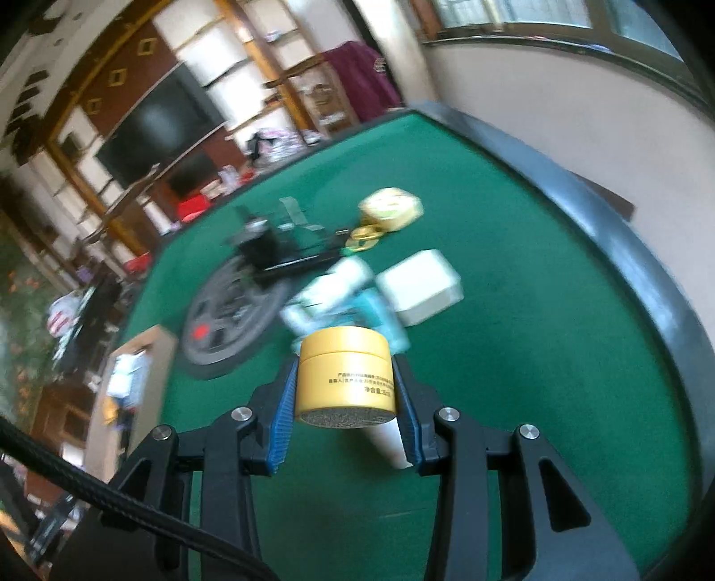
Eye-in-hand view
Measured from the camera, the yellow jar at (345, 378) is 94 mm away.
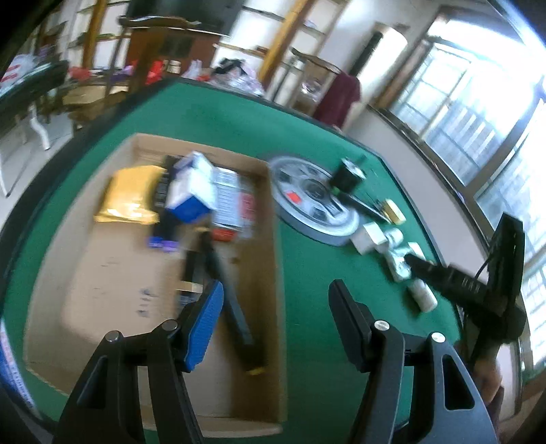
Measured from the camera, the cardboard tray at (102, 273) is 139 mm away.
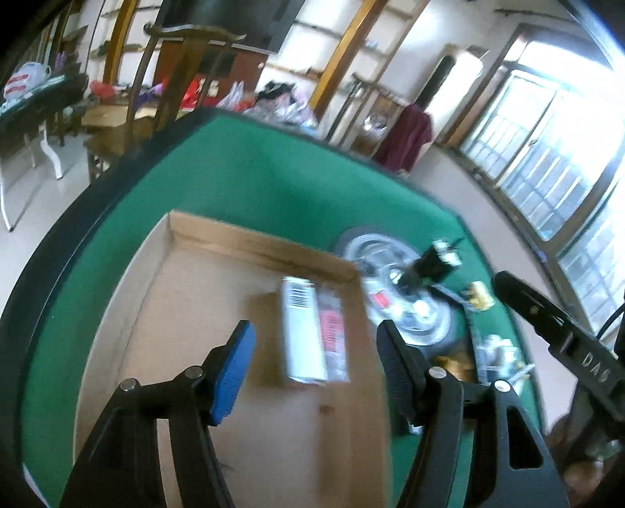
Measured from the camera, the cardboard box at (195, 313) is 175 mm away.
